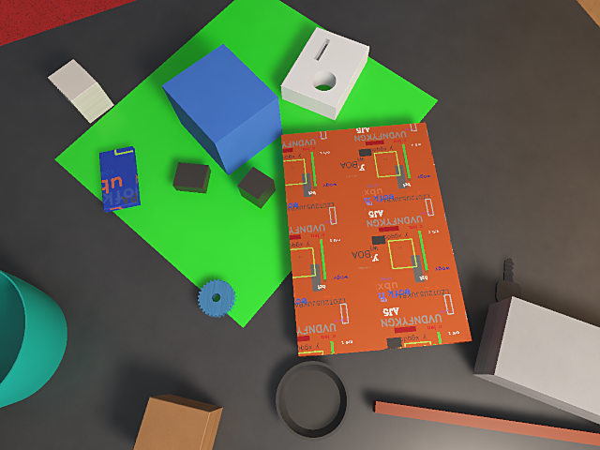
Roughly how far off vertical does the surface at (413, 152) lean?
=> 90°.
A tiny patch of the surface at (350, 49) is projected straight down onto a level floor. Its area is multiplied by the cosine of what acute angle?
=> 0°.
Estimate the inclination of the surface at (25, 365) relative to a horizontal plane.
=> 87°.
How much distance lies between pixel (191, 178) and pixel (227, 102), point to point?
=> 0.078 m.
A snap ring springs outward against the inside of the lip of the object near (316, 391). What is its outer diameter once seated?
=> 0.053 m.
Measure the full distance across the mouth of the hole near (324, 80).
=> 0.024 m.
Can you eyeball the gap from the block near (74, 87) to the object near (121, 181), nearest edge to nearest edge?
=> 0.043 m.
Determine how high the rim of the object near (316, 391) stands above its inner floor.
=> 0.009 m.
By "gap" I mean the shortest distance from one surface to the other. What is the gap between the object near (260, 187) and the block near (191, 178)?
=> 0.033 m.
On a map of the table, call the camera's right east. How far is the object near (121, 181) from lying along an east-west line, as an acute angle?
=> 77°.
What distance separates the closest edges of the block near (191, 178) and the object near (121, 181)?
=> 0.034 m.
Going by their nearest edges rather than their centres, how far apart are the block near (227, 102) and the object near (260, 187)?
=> 0.019 m.
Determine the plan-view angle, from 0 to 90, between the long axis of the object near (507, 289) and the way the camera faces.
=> 16°.
